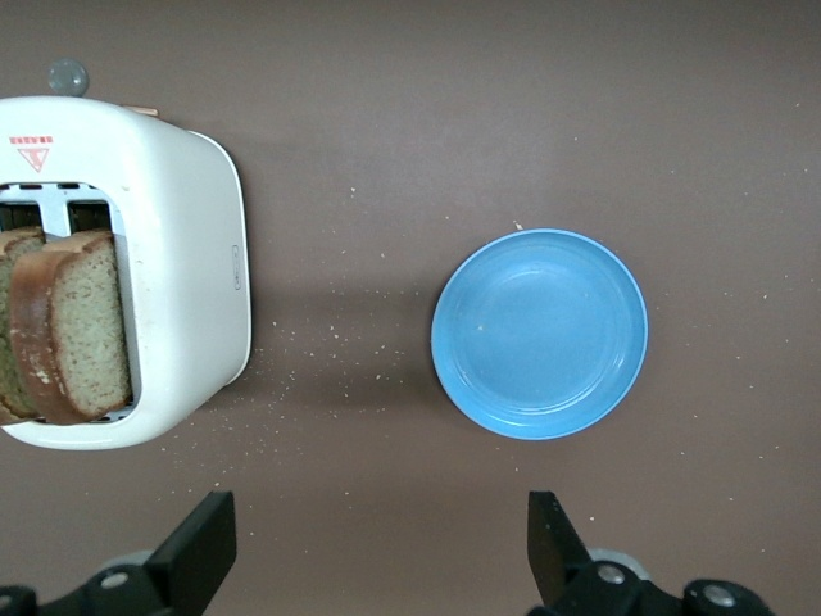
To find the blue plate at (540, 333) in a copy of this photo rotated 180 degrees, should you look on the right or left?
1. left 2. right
1.
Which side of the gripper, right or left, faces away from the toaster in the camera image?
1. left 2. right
2.
